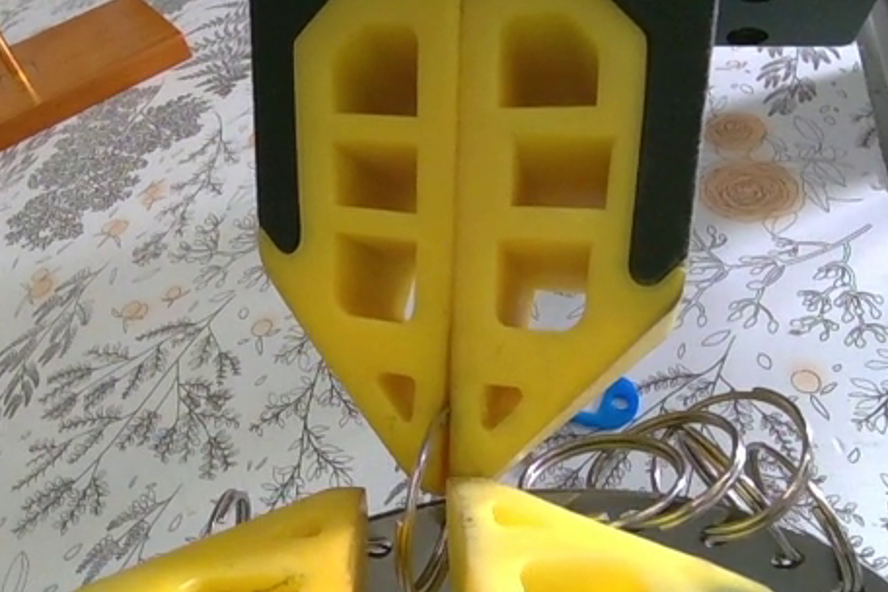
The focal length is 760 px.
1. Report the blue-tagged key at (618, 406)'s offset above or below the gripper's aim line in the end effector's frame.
down 86 mm
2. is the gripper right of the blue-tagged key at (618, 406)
no
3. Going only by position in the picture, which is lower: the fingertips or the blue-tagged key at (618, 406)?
the fingertips
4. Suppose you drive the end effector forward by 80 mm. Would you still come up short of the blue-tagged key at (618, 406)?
yes
